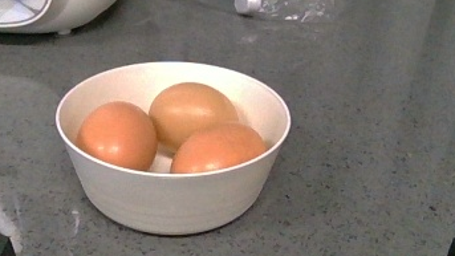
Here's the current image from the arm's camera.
What does the bowl measure across?
Options: 9.7 cm | 19.2 cm
9.7 cm
Can you measure the egg at (116,133) to the bowl at (154,202)?
Options: 7.5 cm | 1.8 cm | 2.9 cm | 4.7 cm
4.7 cm
